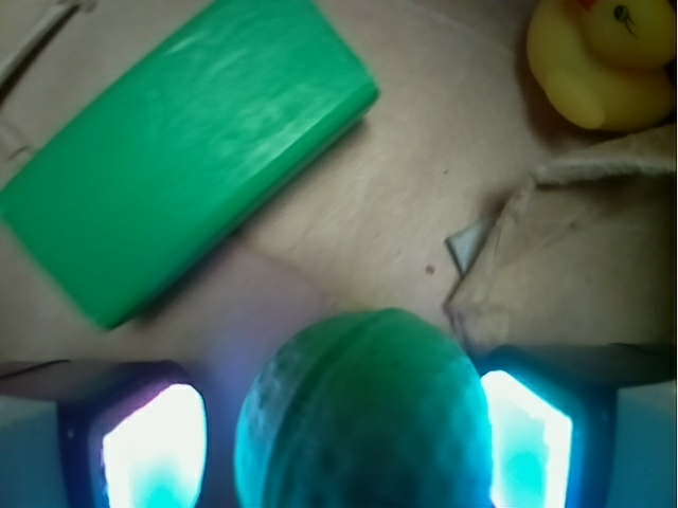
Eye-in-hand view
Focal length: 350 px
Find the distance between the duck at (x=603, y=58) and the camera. 5.8 cm.
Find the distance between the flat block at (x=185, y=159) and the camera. 5.4 cm.
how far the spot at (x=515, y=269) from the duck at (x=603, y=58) 4.3 cm.
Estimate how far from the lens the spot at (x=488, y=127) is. 7.3 cm.
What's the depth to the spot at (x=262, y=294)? 6.9 cm.
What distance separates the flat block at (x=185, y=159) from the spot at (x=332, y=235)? 3.0 cm.
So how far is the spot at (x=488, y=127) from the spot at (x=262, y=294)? 5.9 cm.
